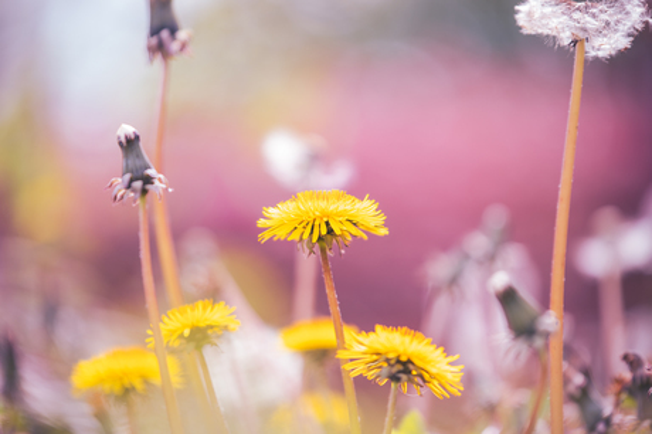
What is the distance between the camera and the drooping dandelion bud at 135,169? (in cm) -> It's about 19.7 centimeters away.
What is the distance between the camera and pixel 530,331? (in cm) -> It's about 20.0 centimeters away.
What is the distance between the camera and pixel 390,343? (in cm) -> It's about 18.9 centimeters away.
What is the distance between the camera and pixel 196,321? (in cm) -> It's about 20.4 centimeters away.
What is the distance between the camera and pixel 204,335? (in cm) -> It's about 20.5 centimeters away.
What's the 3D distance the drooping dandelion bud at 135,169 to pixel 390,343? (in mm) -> I get 90 millimeters.
